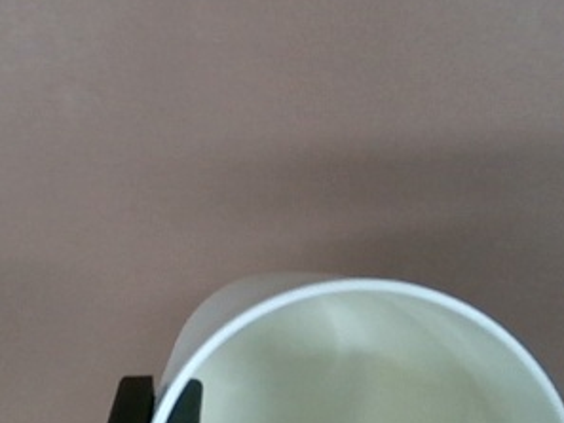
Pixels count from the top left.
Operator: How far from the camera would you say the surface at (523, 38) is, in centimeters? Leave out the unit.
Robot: 36.1
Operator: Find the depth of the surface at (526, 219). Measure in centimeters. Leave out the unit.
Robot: 37.4
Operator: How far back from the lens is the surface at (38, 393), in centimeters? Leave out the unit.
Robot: 35.6
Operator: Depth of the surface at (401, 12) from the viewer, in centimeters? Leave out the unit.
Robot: 35.1
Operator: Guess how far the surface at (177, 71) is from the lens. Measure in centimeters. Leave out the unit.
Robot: 34.1
